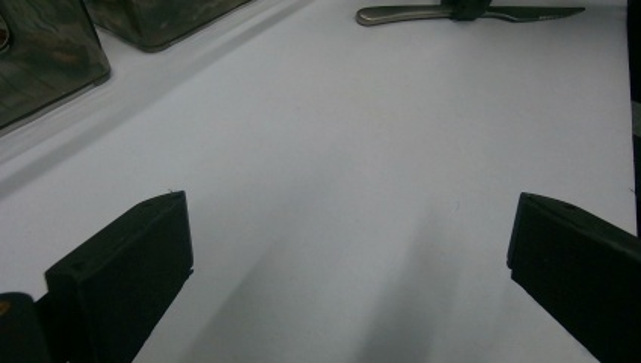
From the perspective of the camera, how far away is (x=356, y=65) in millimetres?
207

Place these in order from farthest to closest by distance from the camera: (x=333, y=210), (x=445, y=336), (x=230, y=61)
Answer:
1. (x=230, y=61)
2. (x=333, y=210)
3. (x=445, y=336)

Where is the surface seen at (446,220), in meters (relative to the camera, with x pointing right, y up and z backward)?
(0.056, -0.017, -0.143)

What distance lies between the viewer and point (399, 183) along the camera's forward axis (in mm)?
152

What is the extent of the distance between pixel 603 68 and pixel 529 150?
13.3cm

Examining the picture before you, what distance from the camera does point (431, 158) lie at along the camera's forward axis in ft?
0.540

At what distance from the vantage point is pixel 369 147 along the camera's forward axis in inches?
6.46

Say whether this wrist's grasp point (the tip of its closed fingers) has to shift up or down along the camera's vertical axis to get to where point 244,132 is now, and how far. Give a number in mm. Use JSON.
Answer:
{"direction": "up", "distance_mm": 30}

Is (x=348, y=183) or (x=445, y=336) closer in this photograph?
(x=445, y=336)

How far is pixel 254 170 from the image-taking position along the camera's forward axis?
148 mm

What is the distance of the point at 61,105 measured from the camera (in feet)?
0.521

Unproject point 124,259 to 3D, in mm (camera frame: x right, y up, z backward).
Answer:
(-36, -15, -60)

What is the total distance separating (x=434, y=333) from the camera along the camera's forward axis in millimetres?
113

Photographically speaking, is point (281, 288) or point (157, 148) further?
point (157, 148)

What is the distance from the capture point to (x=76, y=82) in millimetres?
160

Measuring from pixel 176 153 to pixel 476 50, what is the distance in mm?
216

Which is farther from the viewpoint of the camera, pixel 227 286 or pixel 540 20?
pixel 540 20

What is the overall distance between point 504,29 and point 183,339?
0.993ft

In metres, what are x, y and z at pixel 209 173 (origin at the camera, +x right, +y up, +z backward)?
(-0.048, 0.003, -0.144)

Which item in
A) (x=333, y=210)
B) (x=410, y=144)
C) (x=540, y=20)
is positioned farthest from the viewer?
(x=540, y=20)

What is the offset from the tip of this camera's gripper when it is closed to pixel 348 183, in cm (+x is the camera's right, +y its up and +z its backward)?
(0.3, 0.5, -3.6)

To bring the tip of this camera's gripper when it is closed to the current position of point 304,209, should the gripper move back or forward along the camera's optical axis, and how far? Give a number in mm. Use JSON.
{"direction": "forward", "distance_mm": 25}

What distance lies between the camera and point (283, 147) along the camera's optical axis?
0.518ft

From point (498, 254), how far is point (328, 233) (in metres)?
0.071

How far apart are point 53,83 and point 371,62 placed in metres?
0.172

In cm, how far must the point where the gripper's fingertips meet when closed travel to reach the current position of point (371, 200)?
3.5

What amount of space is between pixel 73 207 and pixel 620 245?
165 millimetres
